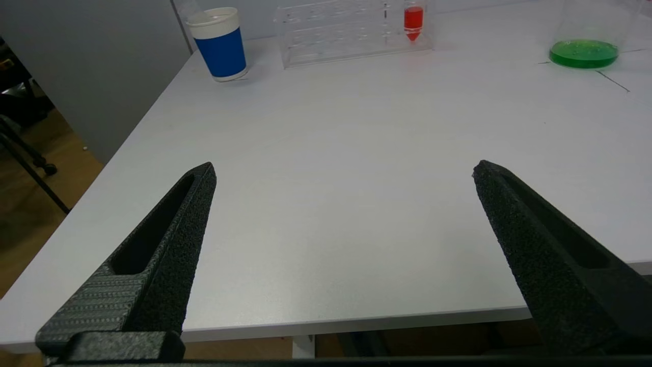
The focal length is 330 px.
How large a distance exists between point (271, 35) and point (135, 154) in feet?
1.34

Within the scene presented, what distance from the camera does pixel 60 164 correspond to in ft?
6.32

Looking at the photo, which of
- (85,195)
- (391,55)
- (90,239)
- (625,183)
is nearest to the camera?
(625,183)

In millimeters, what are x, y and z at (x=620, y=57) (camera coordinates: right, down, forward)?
(384, -159, 420)

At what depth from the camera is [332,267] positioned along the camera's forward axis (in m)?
0.25

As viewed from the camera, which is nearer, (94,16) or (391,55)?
(391,55)

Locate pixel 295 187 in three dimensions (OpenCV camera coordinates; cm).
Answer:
(-2.7, 0.7, 32.3)

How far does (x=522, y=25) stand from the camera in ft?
1.77

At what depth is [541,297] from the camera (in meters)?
0.08

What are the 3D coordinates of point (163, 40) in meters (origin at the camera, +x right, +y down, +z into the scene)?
(-0.367, -0.323, 0.751)

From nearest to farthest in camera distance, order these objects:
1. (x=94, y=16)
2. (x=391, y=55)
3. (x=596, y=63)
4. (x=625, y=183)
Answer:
(x=625, y=183), (x=596, y=63), (x=391, y=55), (x=94, y=16)

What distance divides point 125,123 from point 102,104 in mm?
73

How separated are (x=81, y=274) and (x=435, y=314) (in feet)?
0.95

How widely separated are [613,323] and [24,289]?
1.255 ft

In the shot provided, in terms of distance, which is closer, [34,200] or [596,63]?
[596,63]

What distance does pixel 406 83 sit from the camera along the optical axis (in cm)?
44.7

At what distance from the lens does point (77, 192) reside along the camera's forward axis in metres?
1.71

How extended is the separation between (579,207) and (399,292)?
163 millimetres

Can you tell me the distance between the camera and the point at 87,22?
725 mm

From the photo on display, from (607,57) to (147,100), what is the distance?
0.94 metres

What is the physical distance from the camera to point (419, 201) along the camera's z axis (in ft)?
0.94

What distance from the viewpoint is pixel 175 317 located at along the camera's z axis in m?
0.09
